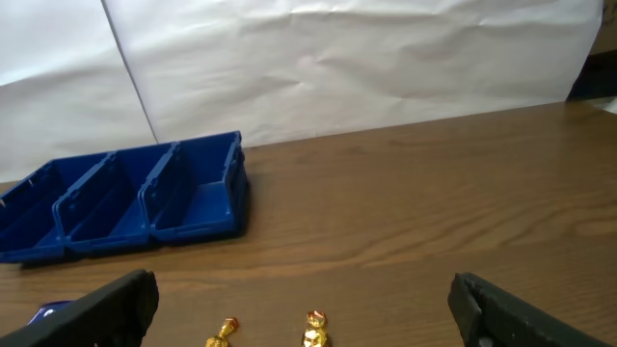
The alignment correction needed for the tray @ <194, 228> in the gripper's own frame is 5.3 inches to the left and 6.0 inches down.
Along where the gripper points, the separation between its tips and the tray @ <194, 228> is 8.5 inches.
